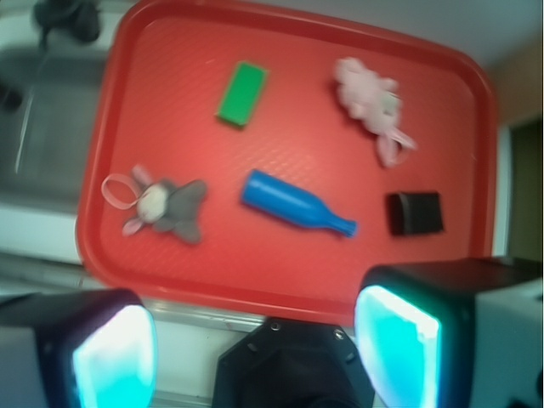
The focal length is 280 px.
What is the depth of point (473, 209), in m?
0.279
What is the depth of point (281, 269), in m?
0.264
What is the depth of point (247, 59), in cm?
27.3
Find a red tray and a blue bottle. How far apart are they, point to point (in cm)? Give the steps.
Red tray: pixel (178, 48), depth ≈ 26.9 cm
Blue bottle: pixel (267, 193), depth ≈ 24.0 cm
Difference across the image ≈ 16.8 cm
Depth difference = 26.9 − 24.0 = 2.9 cm
Total distance = √(difference across the image² + depth difference²) = √(16.8² + 2.9²) = 17.0 cm
